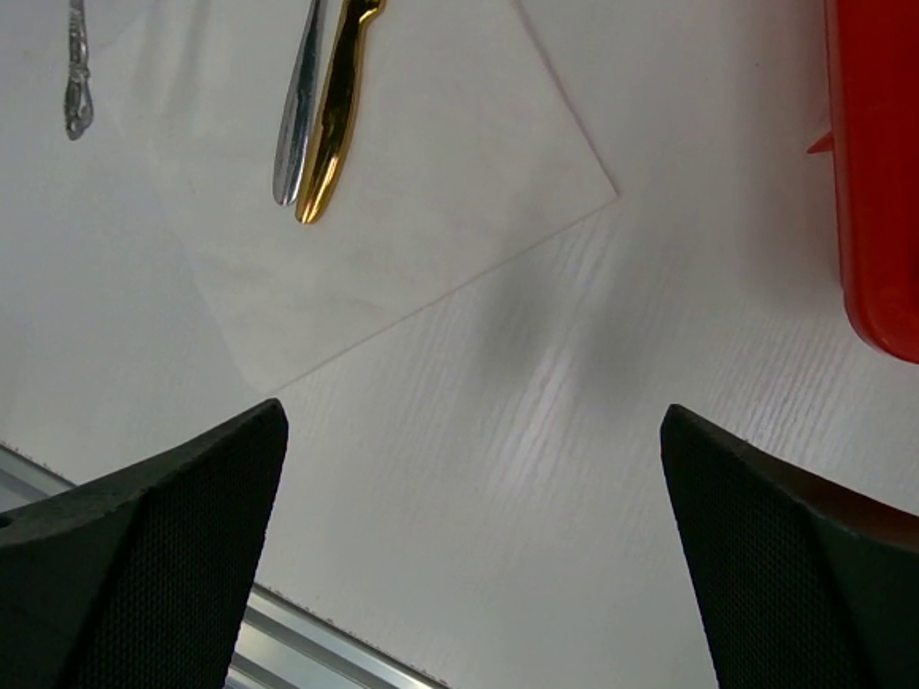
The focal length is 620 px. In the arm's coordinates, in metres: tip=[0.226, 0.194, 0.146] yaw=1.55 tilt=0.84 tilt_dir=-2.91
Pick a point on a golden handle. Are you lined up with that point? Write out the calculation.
Golden handle: at (338, 111)
Going straight down, the gripper lands at: (554, 360)
Error right in the image ≈ -0.102 m
Error up in the image ≈ 0.113 m
Image right, in the arm's axes = (cos(yaw), sin(yaw)) = (cos(1.55), sin(1.55)) = (0.021, 1.000)
Image up, in the arm's axes = (-sin(yaw), cos(yaw)) = (-1.000, 0.021)
Move = error right × image right + error up × image up = -0.102 × (0.021, 1.000) + 0.113 × (-1.000, 0.021) = (-0.115, -0.100) m
Goal = tip + move = (0.226, 0.194) + (-0.115, -0.100) = (0.111, 0.094) m
Distance to move = √((-0.115)² + (-0.100)²) = 0.152 m
Lined up (within 0.02 m)? 0.152 ≥ 0.02, so no
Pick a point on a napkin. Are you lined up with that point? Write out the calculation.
Napkin: at (471, 165)
Going straight down, the gripper lands at: (554, 360)
Error right in the image ≈ -0.039 m
Error up in the image ≈ 0.086 m
Image right, in the arm's axes = (cos(yaw), sin(yaw)) = (cos(1.55), sin(1.55)) = (0.021, 1.000)
Image up, in the arm's axes = (-sin(yaw), cos(yaw)) = (-1.000, 0.021)
Move = error right × image right + error up × image up = -0.039 × (0.021, 1.000) + 0.086 × (-1.000, 0.021) = (-0.087, -0.037) m
Goal = tip + move = (0.226, 0.194) + (-0.087, -0.037) = (0.139, 0.157) m
Distance to move = √((-0.087)² + (-0.037)²) = 0.095 m
Lined up (within 0.02 m)? 0.095 ≥ 0.02, so no
